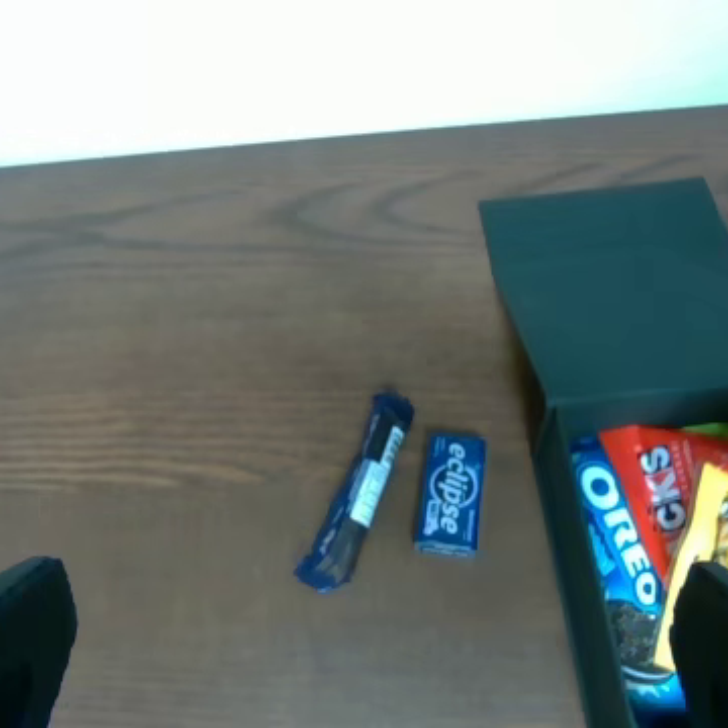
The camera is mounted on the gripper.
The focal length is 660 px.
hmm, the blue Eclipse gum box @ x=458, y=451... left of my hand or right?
right

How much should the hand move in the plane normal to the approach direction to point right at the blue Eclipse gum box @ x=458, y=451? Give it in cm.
right: 6.2 cm and down: 17.7 cm

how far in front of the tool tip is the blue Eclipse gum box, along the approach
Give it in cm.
30.3 cm

